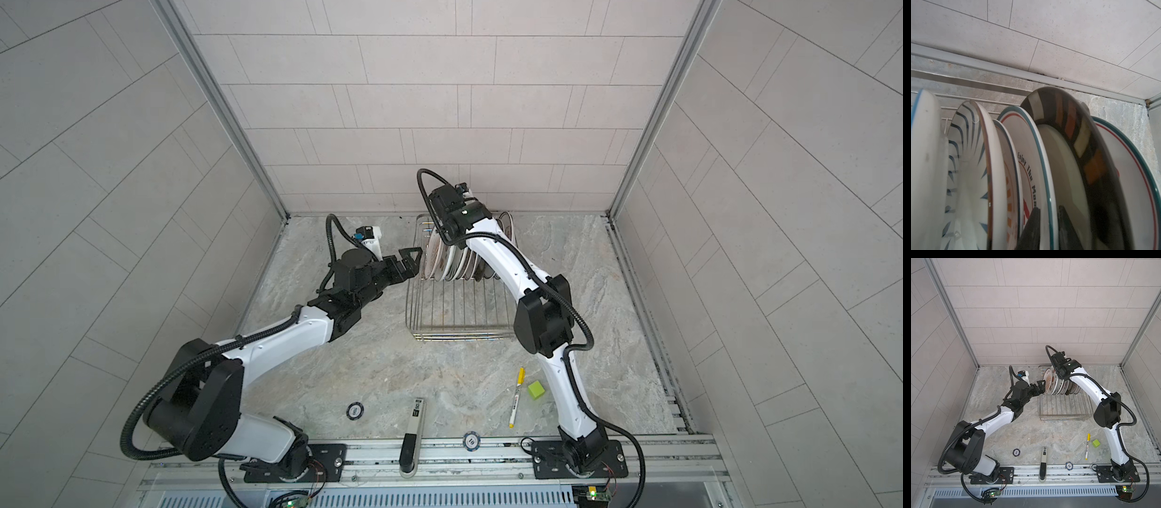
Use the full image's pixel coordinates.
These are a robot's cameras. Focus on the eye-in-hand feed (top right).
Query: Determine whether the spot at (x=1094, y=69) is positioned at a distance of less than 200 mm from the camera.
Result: no
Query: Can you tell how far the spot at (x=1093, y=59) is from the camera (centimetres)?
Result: about 34 cm
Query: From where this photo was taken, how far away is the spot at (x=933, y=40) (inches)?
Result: about 12 in
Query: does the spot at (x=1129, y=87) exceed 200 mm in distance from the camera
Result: yes
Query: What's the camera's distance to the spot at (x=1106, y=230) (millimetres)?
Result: about 64 mm
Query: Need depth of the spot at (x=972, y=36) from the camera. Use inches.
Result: about 12 in
